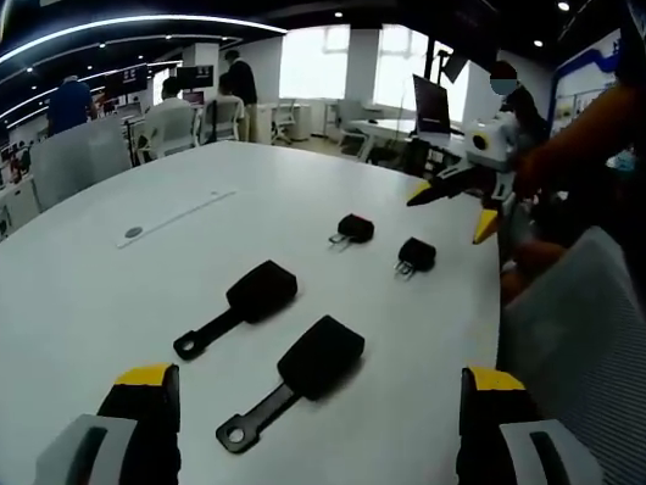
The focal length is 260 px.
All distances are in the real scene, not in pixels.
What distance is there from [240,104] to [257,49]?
10.920 feet

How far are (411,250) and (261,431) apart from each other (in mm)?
305

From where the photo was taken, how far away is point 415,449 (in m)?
0.153

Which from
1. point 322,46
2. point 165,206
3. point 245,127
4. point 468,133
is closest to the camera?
point 468,133

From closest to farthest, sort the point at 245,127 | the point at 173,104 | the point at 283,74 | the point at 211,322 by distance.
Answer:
the point at 211,322 < the point at 173,104 < the point at 245,127 < the point at 283,74

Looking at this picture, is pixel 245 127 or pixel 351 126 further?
pixel 245 127

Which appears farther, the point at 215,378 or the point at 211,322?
the point at 211,322

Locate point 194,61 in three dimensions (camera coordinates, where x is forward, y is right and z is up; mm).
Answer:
(3985, -2707, 3872)

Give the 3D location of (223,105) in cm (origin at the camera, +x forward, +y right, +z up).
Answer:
(241.0, -108.8, 151.9)

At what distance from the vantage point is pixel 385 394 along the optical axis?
0.657ft

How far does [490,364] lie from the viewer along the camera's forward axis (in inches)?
8.62

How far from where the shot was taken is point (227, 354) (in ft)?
0.736

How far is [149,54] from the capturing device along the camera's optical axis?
3784 mm

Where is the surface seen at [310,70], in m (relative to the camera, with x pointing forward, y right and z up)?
(4.214, -0.230, 3.359)

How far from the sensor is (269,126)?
3.680 metres

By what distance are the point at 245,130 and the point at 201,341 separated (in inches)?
137.99

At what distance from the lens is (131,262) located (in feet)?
1.046

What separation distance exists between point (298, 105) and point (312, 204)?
446.7 cm

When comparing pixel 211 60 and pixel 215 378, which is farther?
pixel 211 60

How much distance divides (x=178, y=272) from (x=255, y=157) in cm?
59.3

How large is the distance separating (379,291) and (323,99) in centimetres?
485.0

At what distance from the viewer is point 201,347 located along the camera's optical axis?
0.223 metres

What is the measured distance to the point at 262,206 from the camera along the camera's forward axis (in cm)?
49.5
